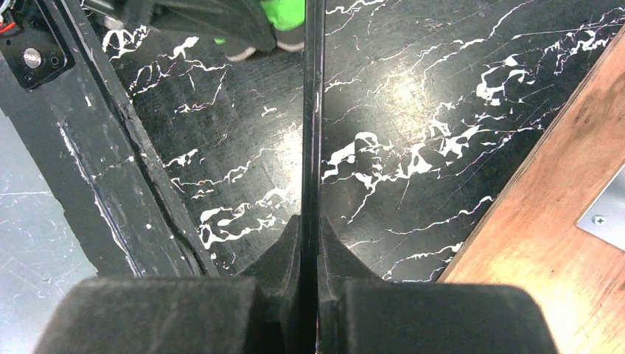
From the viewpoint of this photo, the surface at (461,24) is 26.6 cm away.
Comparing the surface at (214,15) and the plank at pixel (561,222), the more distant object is the plank at pixel (561,222).
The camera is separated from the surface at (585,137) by 25.6 cm.
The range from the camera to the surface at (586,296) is 28.1 cm.
